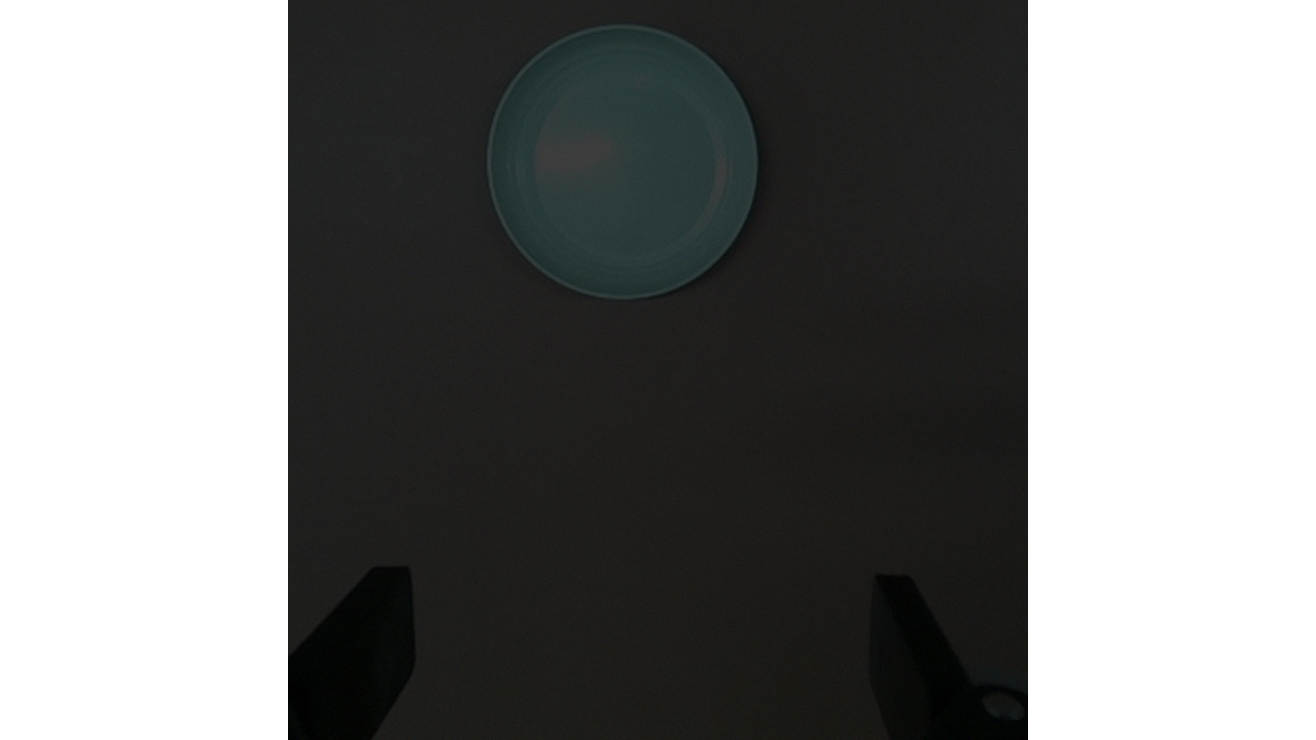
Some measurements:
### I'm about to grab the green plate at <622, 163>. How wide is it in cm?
20.1 centimetres.

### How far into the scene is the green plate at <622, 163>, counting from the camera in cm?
59.3 centimetres.

